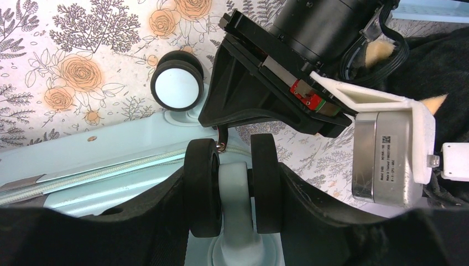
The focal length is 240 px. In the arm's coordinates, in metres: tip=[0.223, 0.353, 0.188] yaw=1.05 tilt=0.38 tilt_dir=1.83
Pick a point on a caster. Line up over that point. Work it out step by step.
Caster: at (266, 170)
Spot straight below the gripper: (196, 69)
Error right in the picture ≈ 0.006 m
Error up in the picture ≈ 0.024 m, after correcting for the viewing angle (in raw pixels, the point is below the landing spot)
Picture right, in the arm's axes = (cos(yaw), sin(yaw)) = (cos(1.05), sin(1.05)) = (0.498, 0.867)
Picture up, in the arm's axes = (-sin(yaw), cos(yaw)) = (-0.867, 0.498)
Move = error right · picture right + error up · picture up = 0.006 · (0.498, 0.867) + 0.024 · (-0.867, 0.498) = (-0.018, 0.017) m
Goal = tip + move = (0.223, 0.353) + (-0.018, 0.017) = (0.205, 0.370) m
Distance to move = √((-0.018)² + 0.017²) = 0.025 m
Lined up to begin with (within 0.02 m)? 0.025 ≥ 0.02, so no
